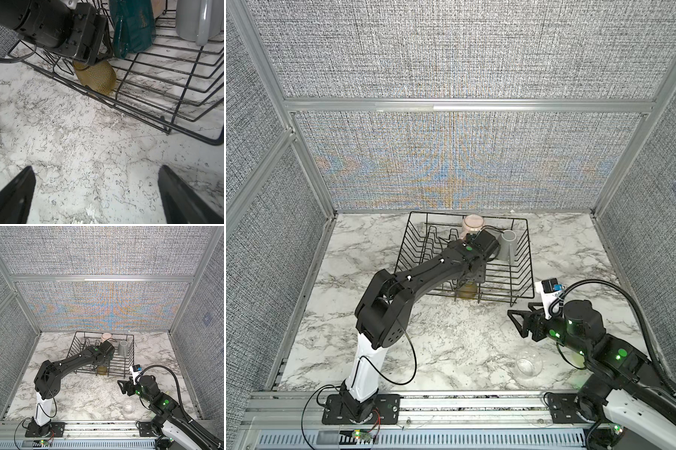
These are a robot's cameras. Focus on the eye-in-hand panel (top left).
1. How big is the gap between the gripper tips and the dark teal mug at (131, 13), in centimeters?
25.1
